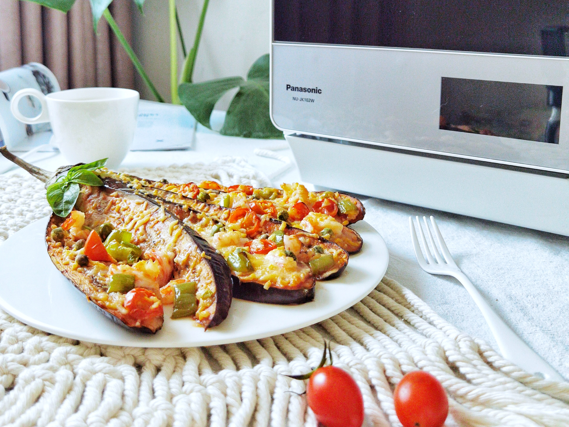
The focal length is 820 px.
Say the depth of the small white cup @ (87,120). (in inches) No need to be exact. approximately 28 inches
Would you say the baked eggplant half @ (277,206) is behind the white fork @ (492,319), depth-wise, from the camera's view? yes
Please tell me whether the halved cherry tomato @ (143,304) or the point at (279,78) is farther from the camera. the point at (279,78)
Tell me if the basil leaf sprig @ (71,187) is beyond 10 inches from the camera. yes
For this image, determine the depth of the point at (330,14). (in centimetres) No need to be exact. approximately 61 centimetres
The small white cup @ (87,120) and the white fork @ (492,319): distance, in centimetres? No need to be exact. approximately 40 centimetres
